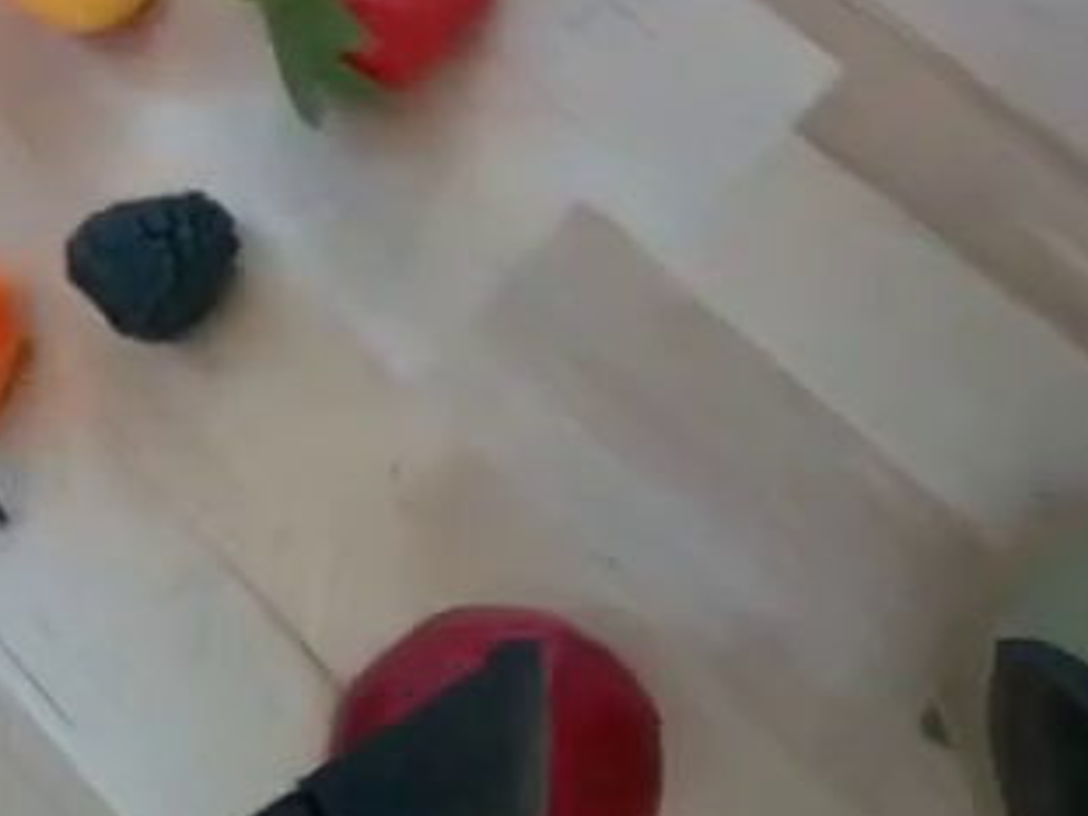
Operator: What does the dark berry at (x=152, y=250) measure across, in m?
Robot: around 0.026 metres
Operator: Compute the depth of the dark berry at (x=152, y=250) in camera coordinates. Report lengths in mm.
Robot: around 187 millimetres
